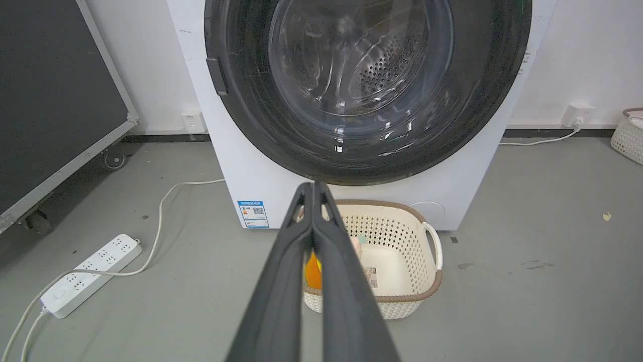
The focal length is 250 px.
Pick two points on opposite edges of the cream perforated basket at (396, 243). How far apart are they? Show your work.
True span ≈ 24.0 cm
Opposite edges: (379, 201), (421, 302)
Span in pixels = √((421 − 379)² + (302 − 201)²) = 109 px
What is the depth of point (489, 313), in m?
0.531
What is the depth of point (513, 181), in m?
0.862
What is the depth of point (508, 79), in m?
0.374
